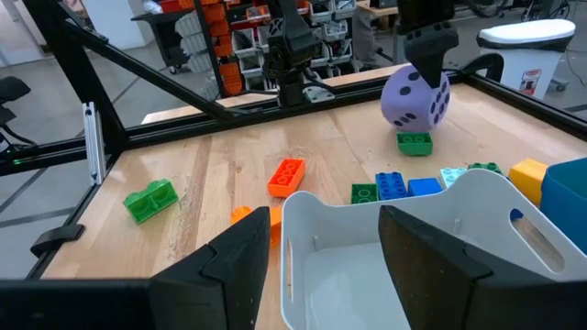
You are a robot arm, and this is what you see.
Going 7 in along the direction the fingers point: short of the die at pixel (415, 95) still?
yes

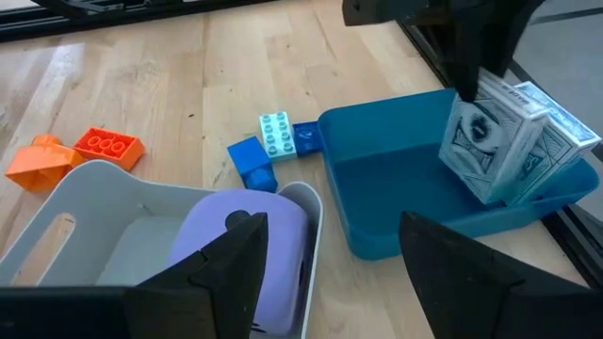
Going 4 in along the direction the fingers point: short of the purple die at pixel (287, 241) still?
no

